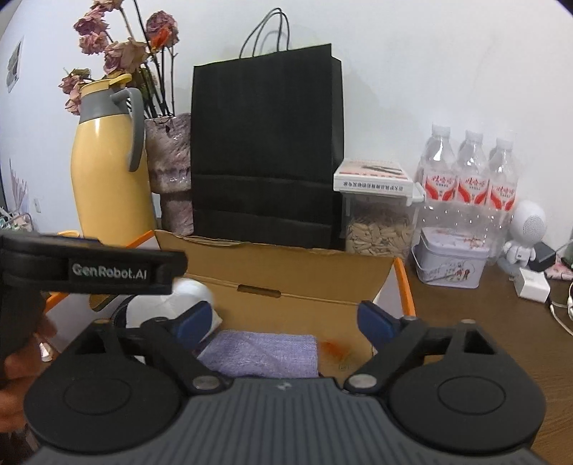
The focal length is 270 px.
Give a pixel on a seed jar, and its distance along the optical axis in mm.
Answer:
(376, 229), 361 mm

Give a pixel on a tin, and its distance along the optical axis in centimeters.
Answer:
(451, 261), 32.1 centimeters

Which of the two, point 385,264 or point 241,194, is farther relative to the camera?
point 241,194

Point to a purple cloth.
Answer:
(261, 354)

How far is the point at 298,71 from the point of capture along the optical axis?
0.319 m

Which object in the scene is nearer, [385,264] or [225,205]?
[385,264]

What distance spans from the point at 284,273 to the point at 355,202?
0.461ft

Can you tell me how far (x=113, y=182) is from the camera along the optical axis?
0.328 m

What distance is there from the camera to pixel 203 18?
0.410 m

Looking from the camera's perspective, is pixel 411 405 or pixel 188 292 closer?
pixel 411 405

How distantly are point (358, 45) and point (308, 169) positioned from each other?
25.5 cm

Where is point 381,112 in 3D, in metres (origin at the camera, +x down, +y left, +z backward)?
(-0.217, -0.163, -0.401)

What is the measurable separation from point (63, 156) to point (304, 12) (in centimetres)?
100.0

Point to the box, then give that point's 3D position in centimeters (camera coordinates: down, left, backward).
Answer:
(287, 265), at (3.0, -0.1, -31.2)

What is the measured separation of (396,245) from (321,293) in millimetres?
136

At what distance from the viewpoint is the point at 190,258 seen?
0.353 meters

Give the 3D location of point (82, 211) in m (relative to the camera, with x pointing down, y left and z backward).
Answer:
(-0.044, 0.323, -0.332)

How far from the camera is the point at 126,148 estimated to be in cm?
33.1

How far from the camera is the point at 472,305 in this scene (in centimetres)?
29.2

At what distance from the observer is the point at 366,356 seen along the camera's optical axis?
236 mm

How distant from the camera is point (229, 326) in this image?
28.1 cm
